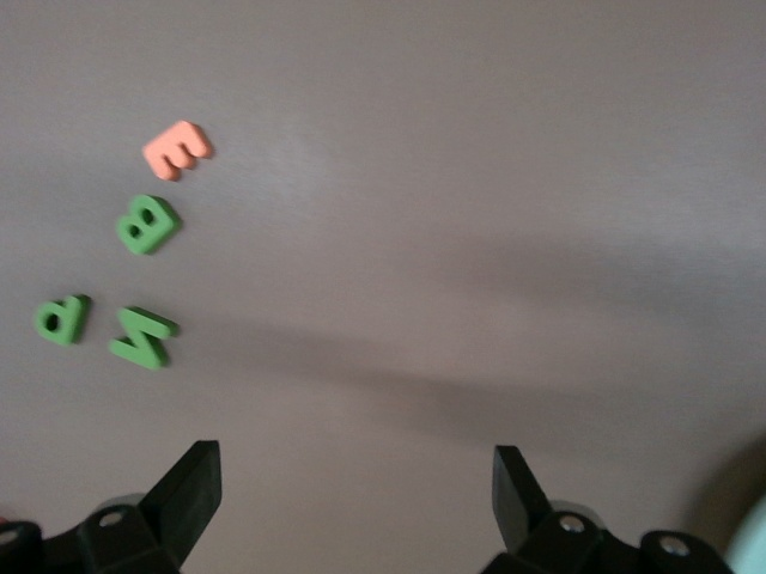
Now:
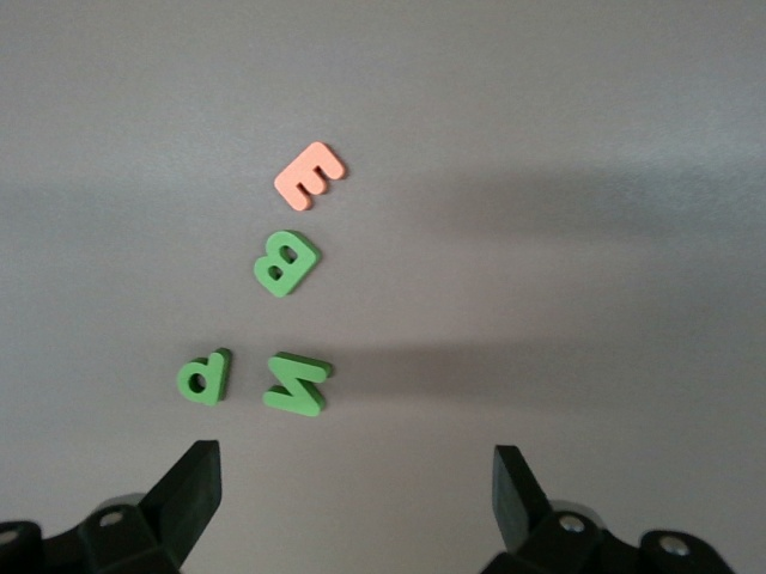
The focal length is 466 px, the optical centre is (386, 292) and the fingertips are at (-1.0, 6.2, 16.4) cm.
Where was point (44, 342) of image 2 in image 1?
out of view
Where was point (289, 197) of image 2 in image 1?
[153, 166]
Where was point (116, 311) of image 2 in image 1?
out of view
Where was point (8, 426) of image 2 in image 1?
out of view
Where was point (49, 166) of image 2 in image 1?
out of view
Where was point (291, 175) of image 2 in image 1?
[157, 146]
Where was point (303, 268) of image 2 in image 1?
[161, 232]
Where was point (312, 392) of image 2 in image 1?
[155, 348]
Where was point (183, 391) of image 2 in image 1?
[39, 328]
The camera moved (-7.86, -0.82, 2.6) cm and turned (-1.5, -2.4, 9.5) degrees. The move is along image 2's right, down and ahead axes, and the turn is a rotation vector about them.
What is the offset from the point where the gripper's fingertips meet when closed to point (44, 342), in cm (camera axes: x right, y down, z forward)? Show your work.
In image 1: out of view, so can't triangulate
Depth by eye ≈ 26.7 cm
Right of the camera ≈ -19.9 cm
Down from the camera ≈ 2.9 cm
Offset = (right, down, depth) - fingertips = (-19.9, 2.9, 26.7) - (-1.0, 6.2, 16.4) = (-18.9, -3.3, 10.3) cm
Between the fingers? no
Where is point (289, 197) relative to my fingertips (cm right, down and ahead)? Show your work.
In image 1: (153, 166)
Lens distortion: small
With the camera's turn undone = (153, 166) rotated by (1.5, 2.4, -9.5) degrees = (157, 194)
Disparity in x = 157 - 289 = -132 px
Pixels from centre = 157 - 386 = -229 px
Depth = (focal length * move right - pixels from centre * move ahead) / disparity = (466 * (-7.86) - (-229) * 2.6) / (-132) = (-3662.76 - (-595.4)) / (-132) = -3067.36 / (-132) = 23.2 cm
Right of the camera = (x - centre x) * depth / focal length = (289 - 386) * 23.2 / 466 = -4.8 cm
Down from the camera = (y - centre y) * depth / focal length = (197 - 292) * 23.2 / 466 = -4.7 cm
Offset = (right, down, depth) - fingertips = (-4.8, -4.7, 23.2) - (-1.0, 6.2, 16.4) = (-3.8, -10.9, 6.8) cm
Between the fingers? no
